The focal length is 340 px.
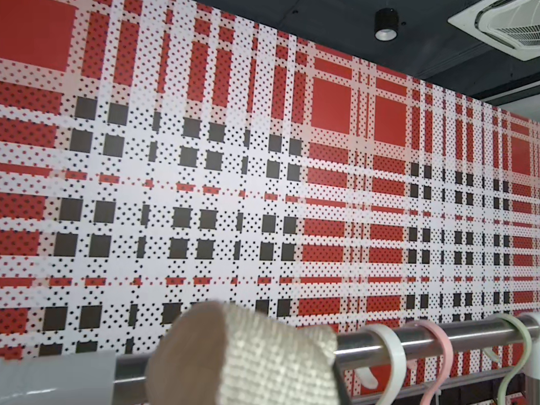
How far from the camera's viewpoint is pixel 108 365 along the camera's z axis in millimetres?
179

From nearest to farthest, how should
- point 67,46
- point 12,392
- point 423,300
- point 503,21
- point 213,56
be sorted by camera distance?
point 12,392
point 67,46
point 213,56
point 423,300
point 503,21

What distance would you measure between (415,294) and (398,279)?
4.3cm

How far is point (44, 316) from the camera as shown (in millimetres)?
367

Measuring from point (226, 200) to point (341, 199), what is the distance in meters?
0.172

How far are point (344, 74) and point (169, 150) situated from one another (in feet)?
0.927

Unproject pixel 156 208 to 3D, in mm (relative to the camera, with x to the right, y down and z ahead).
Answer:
(-126, 5, 408)

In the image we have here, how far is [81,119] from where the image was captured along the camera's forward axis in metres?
0.380

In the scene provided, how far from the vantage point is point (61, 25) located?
0.375 m

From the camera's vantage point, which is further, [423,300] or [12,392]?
[423,300]

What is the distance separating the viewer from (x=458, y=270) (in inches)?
23.46

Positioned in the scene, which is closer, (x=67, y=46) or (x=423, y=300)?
(x=67, y=46)

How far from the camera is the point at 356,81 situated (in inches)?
20.50

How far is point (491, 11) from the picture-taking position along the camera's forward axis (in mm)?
2074

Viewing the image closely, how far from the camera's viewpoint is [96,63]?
1.270 ft

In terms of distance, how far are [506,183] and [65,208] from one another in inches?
29.42

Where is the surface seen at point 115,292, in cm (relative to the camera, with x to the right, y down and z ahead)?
(-16.2, 8.8, 39.1)

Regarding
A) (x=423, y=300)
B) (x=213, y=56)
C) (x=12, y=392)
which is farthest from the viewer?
(x=423, y=300)

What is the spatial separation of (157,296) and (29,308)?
0.115 metres

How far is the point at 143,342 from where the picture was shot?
40.1 cm

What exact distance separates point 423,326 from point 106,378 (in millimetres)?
221

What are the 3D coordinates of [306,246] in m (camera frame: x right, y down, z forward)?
(0.053, 0.055, 0.480)

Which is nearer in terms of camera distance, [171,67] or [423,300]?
[171,67]
